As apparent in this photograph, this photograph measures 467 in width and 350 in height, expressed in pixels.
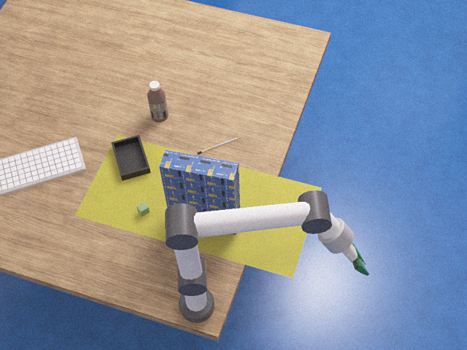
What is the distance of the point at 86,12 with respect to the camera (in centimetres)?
261.5

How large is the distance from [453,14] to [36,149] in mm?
2168

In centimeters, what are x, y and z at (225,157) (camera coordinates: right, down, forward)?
(-2.4, -5.3, 224.1)

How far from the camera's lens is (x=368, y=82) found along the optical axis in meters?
3.247

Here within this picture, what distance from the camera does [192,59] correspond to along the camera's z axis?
2.473 metres

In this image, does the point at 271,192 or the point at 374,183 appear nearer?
the point at 271,192

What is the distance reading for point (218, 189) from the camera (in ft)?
6.253

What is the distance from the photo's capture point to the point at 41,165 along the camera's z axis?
2.222 m

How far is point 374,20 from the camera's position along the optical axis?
3.461m

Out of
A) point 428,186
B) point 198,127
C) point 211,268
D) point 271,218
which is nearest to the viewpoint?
point 271,218

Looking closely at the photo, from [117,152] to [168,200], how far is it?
33.5cm

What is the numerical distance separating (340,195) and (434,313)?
59.1 cm

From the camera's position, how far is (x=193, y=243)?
1592mm

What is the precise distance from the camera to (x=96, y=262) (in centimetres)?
205.2

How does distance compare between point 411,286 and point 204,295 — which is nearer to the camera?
point 204,295

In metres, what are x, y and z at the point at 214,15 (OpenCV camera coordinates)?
(-0.066, -0.567, 2.587)

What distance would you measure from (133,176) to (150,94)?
10.20 inches
